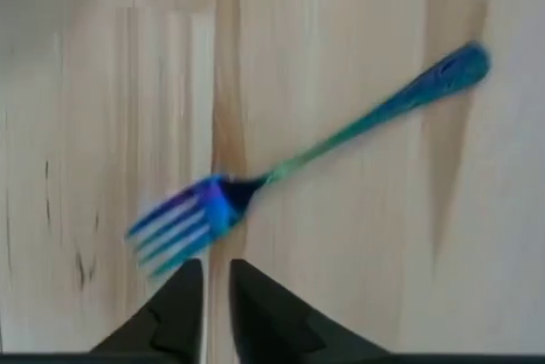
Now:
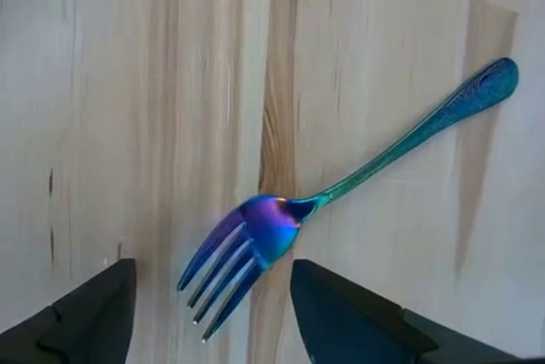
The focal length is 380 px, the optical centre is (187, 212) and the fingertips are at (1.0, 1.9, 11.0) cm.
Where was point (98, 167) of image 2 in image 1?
[80, 157]
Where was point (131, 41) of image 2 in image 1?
[102, 61]
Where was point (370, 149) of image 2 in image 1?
[319, 133]
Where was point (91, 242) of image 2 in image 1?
[76, 213]
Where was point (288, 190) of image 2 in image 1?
[239, 168]
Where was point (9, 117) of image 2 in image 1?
[20, 125]
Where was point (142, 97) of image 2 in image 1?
[111, 100]
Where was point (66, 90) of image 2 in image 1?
[56, 103]
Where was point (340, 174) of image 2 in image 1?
[289, 156]
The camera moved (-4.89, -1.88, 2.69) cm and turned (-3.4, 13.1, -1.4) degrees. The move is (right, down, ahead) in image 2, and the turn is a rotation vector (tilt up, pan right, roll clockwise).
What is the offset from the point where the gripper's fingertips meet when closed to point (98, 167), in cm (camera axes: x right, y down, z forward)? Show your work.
Same point in image 1: (80, 157)
Lens distortion: small
Without the rotation = (80, 157) rotated by (3.4, -13.1, 1.4) degrees = (-22, 123)
Disparity in x = -22 - 98 = -120 px
Pixels from centre = -22 - 187 = -209 px
Depth = (focal length * move right - pixels from centre * move ahead) / disparity = (380 * (-4.89) - (-209) * 2.69) / (-120) = (-1858.2 - (-562.21)) / (-120) = -1295.99 / (-120) = 10.8 cm
Right of the camera = (x - centre x) * depth / focal length = (98 - 187) * 10.8 / 380 = -2.5 cm
Down from the camera = (y - centre y) * depth / focal length = (167 - 212) * 10.8 / 380 = -1.3 cm
Offset = (right, down, depth) - fingertips = (-2.5, -1.3, 10.8) - (1.0, 1.9, 11.0) = (-3.5, -3.2, -0.2) cm
Between the fingers? no
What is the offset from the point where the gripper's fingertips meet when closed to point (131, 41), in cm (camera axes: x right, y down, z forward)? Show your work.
Same point in image 1: (102, 61)
Lens distortion: small
Without the rotation = (102, 61) rotated by (3.4, -13.1, 1.4) degrees = (5, 17)
Disparity in x = 5 - 131 = -126 px
Pixels from centre = 5 - 187 = -182 px
Depth = (focal length * move right - pixels from centre * move ahead) / disparity = (380 * (-4.89) - (-182) * 2.69) / (-126) = (-1858.2 - (-489.58)) / (-126) = -1368.62 / (-126) = 10.9 cm
Right of the camera = (x - centre x) * depth / focal length = (131 - 187) * 10.9 / 380 = -1.6 cm
Down from the camera = (y - centre y) * depth / focal length = (41 - 212) * 10.9 / 380 = -4.9 cm
Offset = (right, down, depth) - fingertips = (-1.6, -4.9, 10.9) - (1.0, 1.9, 11.0) = (-2.6, -6.8, -0.1) cm
Between the fingers? no
